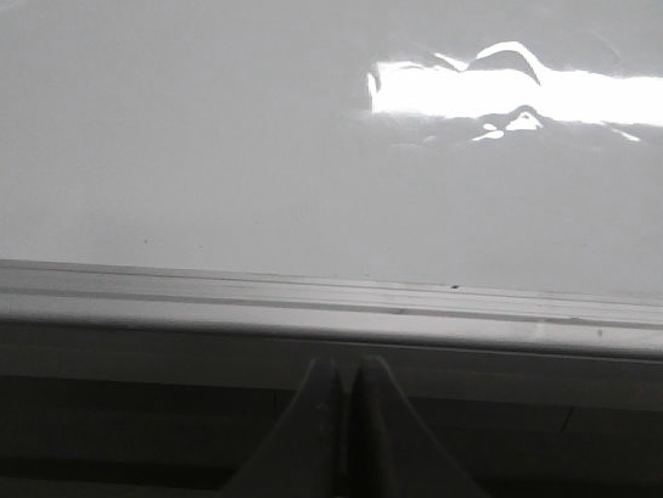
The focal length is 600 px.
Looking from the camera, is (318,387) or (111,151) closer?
(318,387)

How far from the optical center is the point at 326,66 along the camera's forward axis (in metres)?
0.224

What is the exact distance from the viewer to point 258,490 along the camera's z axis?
7.2 cm

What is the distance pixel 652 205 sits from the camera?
0.213m

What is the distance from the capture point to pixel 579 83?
0.225m

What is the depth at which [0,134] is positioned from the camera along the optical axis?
21.7 cm

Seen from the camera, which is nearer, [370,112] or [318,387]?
[318,387]

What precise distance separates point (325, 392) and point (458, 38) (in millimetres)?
172

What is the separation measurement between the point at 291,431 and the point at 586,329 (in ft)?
0.418

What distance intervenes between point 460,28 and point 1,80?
17.0 cm

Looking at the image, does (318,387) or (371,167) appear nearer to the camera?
(318,387)

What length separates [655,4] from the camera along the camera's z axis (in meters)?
0.226

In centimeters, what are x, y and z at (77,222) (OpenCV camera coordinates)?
(-8.8, -0.9, 21.3)

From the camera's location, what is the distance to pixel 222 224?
21.0cm

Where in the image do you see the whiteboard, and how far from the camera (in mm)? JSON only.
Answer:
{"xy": [203, 146], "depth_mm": 217}

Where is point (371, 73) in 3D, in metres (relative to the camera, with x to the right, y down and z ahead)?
(0.015, -0.066, 0.224)

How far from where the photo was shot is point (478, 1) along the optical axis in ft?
0.743

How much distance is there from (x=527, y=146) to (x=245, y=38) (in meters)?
0.113
